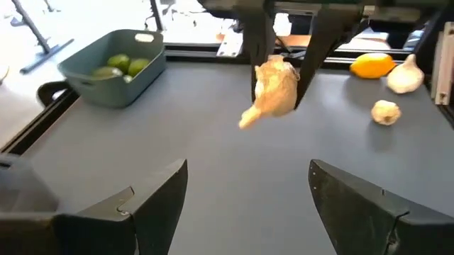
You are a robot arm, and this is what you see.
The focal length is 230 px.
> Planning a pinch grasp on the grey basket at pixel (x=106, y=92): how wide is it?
21 centimeters, roughly.
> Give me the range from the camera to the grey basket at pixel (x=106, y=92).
42 centimeters from the camera.
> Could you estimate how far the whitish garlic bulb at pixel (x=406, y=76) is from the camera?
About 43 centimeters from the camera.
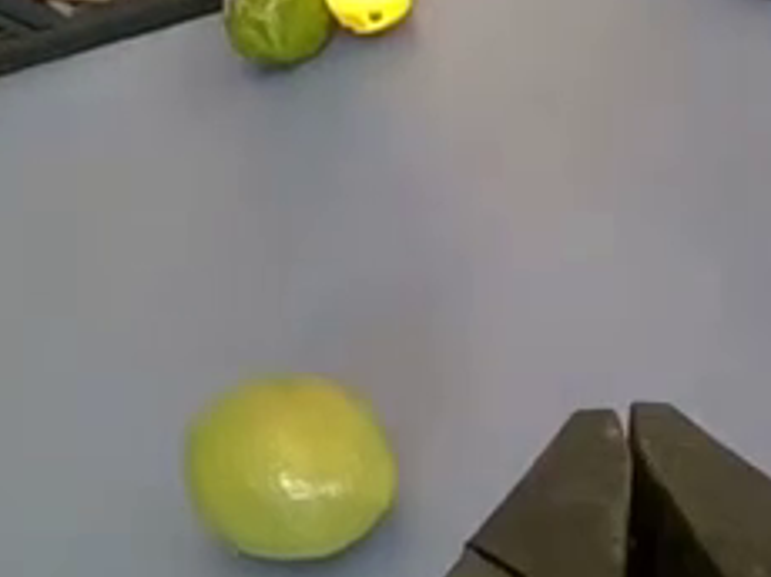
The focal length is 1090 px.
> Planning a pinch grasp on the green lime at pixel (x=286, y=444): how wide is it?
6 centimeters, roughly.
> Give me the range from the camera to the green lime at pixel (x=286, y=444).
29 centimeters from the camera.
